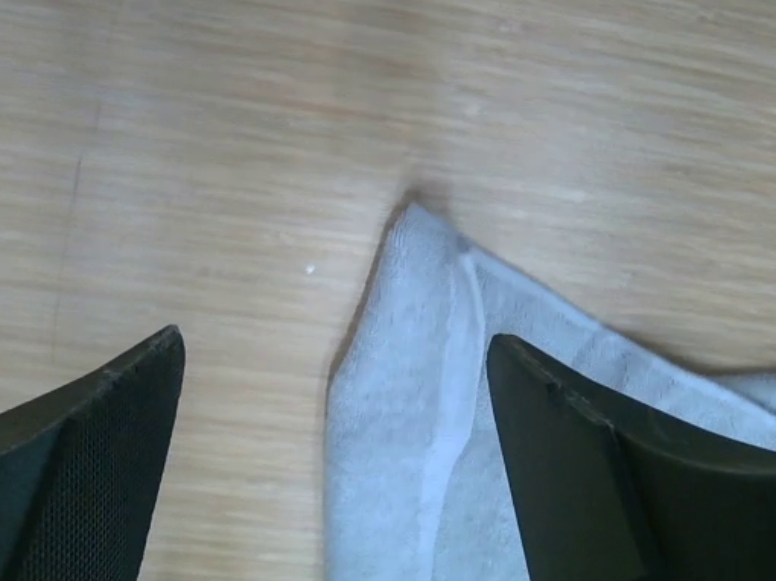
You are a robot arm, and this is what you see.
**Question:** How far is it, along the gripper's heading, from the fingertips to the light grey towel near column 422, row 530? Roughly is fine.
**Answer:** 2 cm

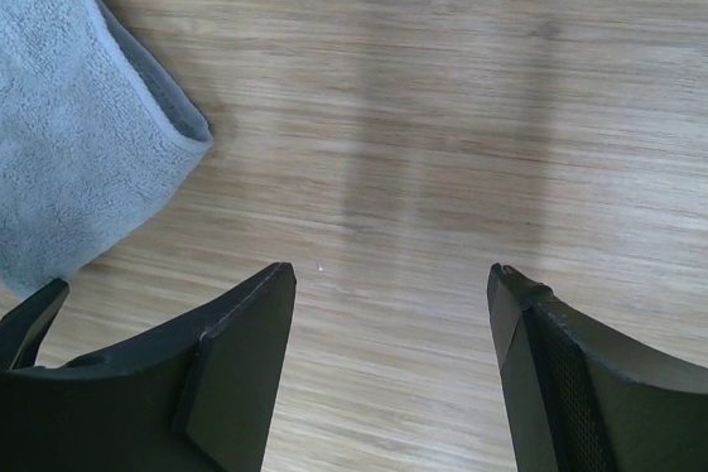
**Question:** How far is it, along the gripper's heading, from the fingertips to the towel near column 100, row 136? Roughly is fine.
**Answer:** 7 cm

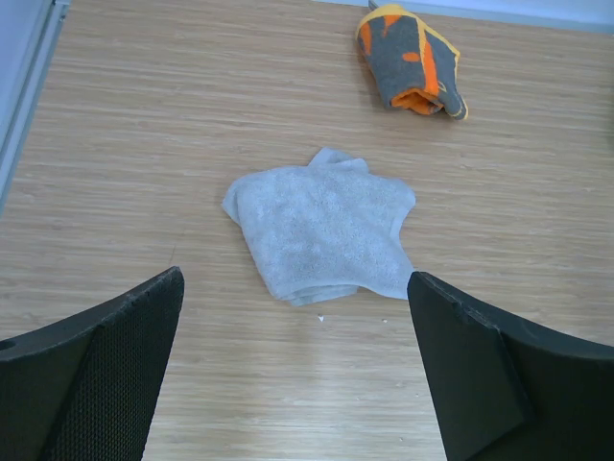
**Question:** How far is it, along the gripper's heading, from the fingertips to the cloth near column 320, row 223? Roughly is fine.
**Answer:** 15 cm

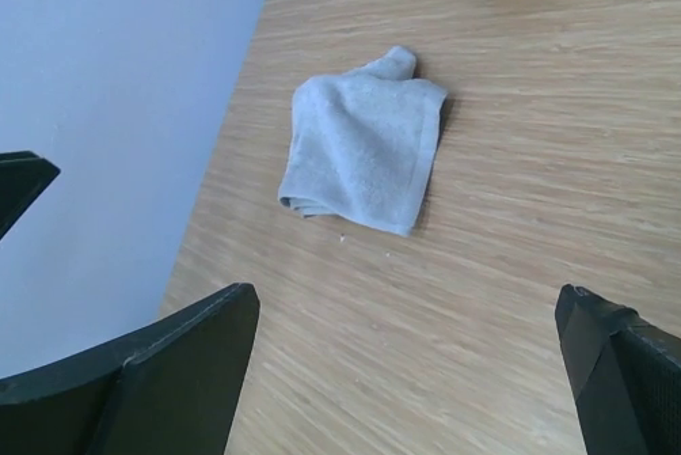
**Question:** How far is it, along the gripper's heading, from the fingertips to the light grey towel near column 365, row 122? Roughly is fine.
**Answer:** 29 cm

